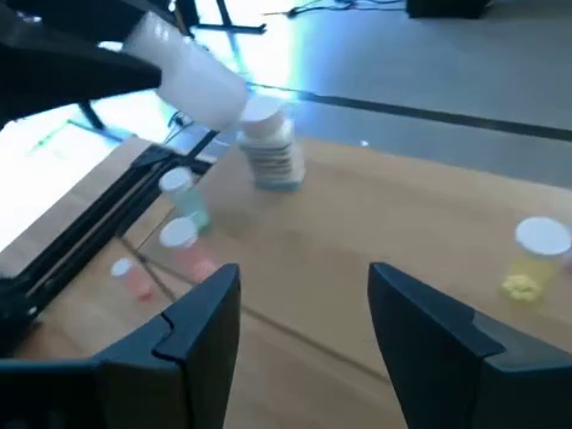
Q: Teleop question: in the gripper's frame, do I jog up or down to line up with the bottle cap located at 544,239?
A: down
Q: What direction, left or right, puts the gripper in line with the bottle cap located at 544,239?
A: right
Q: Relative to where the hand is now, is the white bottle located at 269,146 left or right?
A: left
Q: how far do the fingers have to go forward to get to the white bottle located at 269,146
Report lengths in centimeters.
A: 23.9
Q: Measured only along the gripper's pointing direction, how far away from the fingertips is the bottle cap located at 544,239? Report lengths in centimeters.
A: 10.0
